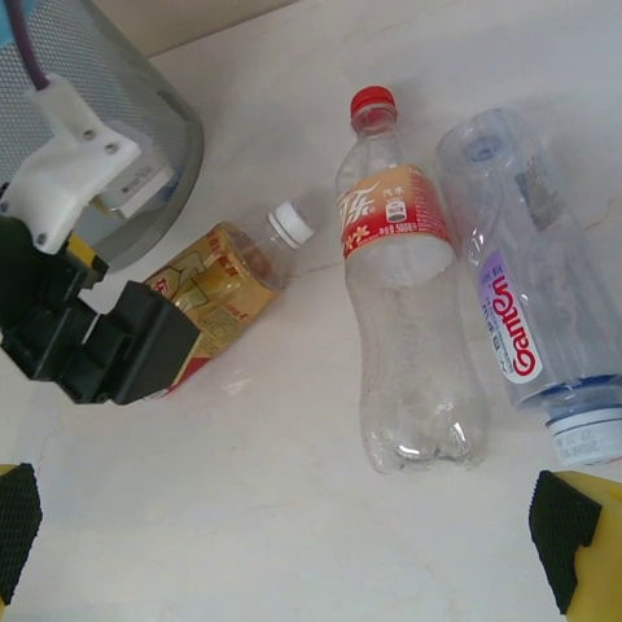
Q1. Lateral offset, tool tip to the bottle @ 423,395?
(A) right: 67 mm
(B) left: 67 mm
A1. A

Q2. In gripper-forward terms, how far away is the bottle @ 423,395 from the tips?
(A) 215 mm
(B) 132 mm
A2. B

